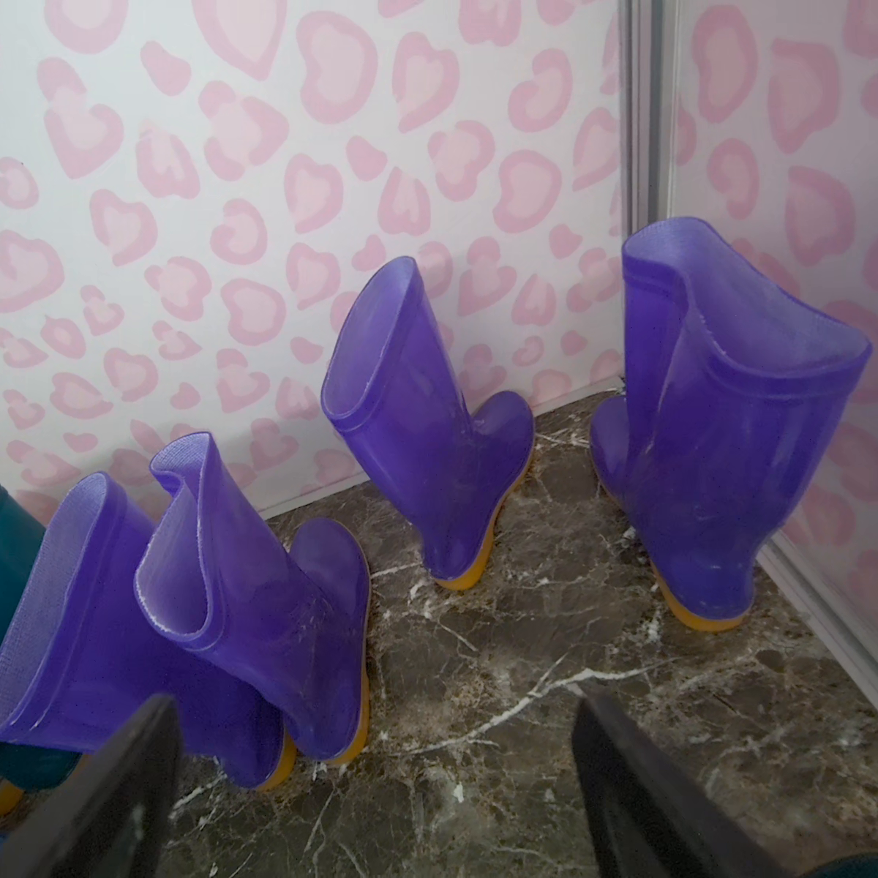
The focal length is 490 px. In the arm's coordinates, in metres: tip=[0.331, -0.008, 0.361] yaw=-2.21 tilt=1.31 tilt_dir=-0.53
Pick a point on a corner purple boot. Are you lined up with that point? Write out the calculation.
Corner purple boot: at (87, 660)
Going straight down, the gripper lands: below the image
Offset right in the image ≈ -0.214 m
Offset up in the image ≈ 0.089 m
Image right, in the arm's axes = (cos(yaw), sin(yaw)) = (cos(-2.21), sin(-2.21)) = (-0.597, -0.803)
Image up, in the arm's axes = (-sin(yaw), cos(yaw)) = (0.803, -0.597)
Move = offset right * image right + offset up * image up = -0.214 * (-0.597, -0.803) + 0.089 * (0.803, -0.597) = (0.199, 0.119) m
Goal = tip + move = (0.331, -0.008) + (0.199, 0.119) = (0.530, 0.111) m
Distance to move = sqrt(0.199^2 + 0.119^2) = 0.232 m
Lined up (within 0.02 m)? 0.232 >= 0.02, so no
